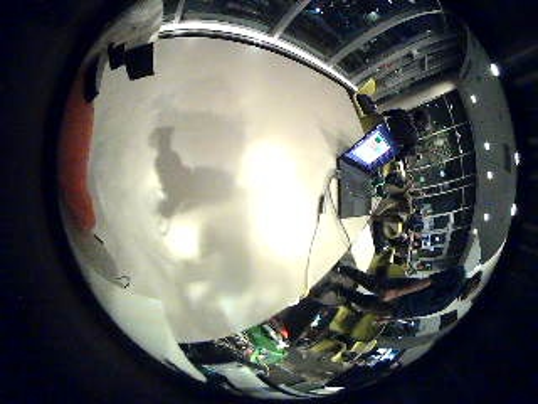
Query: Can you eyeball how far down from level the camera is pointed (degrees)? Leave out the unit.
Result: 63
